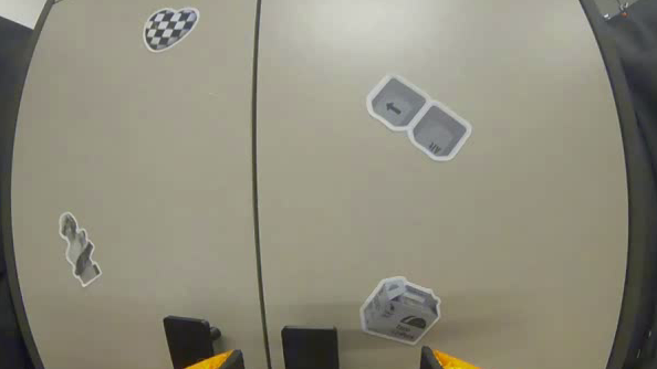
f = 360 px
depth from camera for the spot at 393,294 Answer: The depth is 7.7 in.
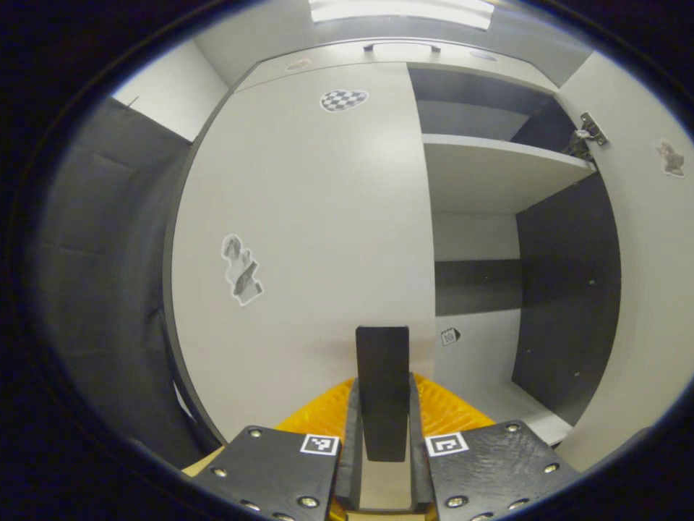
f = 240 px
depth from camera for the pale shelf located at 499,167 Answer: The depth is 8.6 in.
